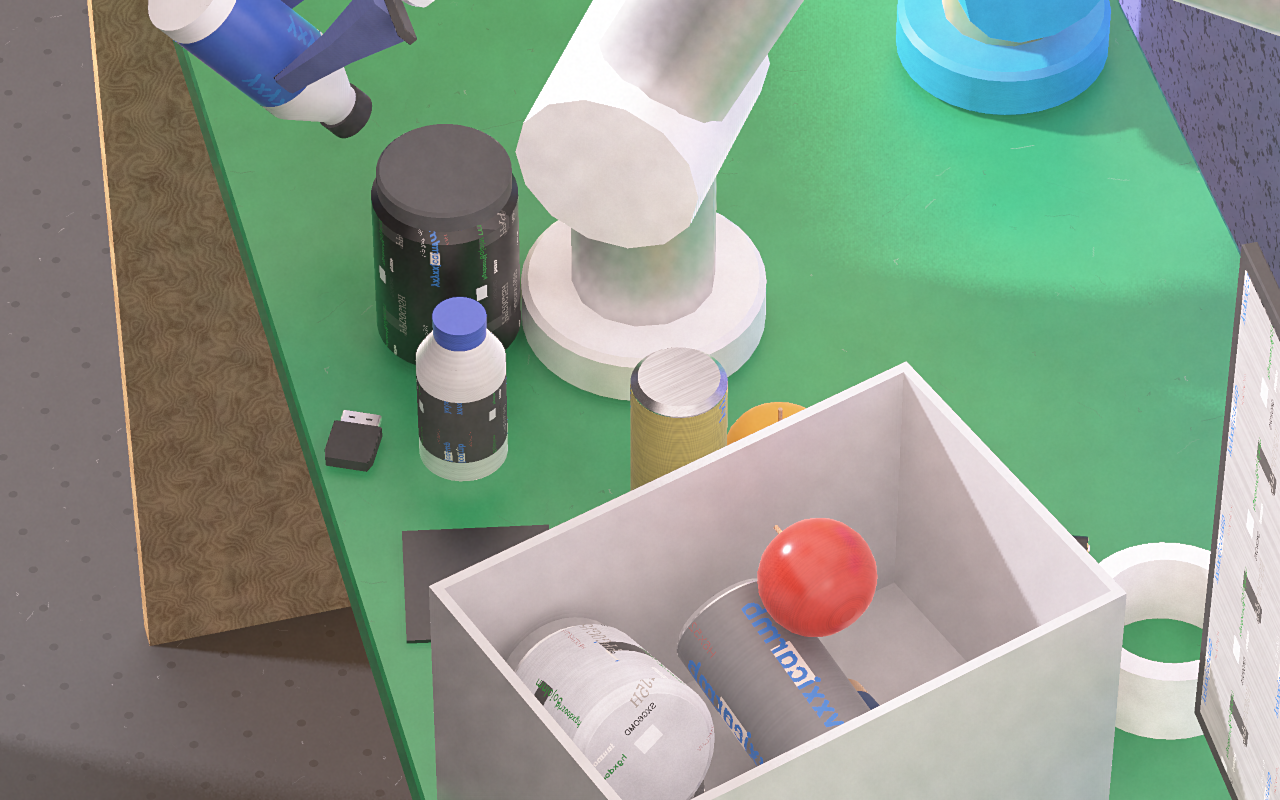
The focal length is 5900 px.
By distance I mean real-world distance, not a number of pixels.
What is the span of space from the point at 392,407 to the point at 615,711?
1.320 feet

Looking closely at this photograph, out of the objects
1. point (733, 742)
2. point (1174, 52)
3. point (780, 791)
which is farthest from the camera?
point (1174, 52)

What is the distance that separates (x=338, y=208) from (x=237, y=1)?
0.653ft

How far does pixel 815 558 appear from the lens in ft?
10.044

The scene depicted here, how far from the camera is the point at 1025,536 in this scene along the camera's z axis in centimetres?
310.8

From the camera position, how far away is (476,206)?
10.853 feet

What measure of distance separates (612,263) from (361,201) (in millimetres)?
217

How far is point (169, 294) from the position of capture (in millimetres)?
4174

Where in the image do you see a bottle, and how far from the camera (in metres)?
[461, 394], 3.284 metres

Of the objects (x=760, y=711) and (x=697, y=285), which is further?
(x=697, y=285)

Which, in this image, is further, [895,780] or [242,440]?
[242,440]

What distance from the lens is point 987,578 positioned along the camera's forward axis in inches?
124.78

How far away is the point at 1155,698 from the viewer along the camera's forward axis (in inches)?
125.09

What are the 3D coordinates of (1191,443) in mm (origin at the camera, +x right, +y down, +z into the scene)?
(314, 25, 3355)

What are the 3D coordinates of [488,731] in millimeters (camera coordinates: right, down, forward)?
(-79, 172, 3059)

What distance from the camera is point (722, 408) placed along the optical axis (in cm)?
320.5

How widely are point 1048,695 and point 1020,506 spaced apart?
0.104m

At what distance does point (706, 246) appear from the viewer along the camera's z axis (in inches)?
132.11
